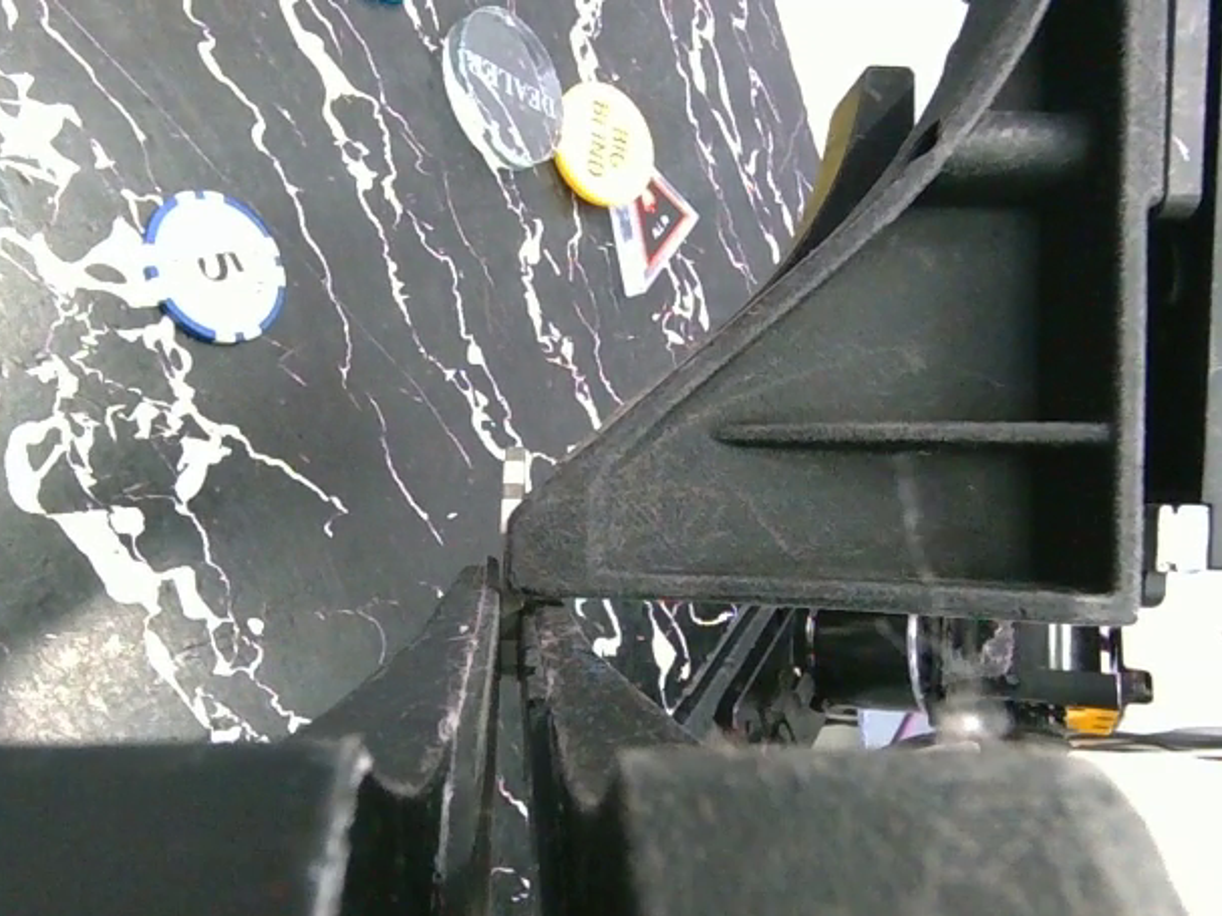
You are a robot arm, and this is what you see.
8 centimetres wide hole, the blue-rimmed chip pass or not
Return a boolean.
True

Camera distance of the blue-rimmed chip? Measure in cm. Say it as you would aloud.
Twenty-three centimetres

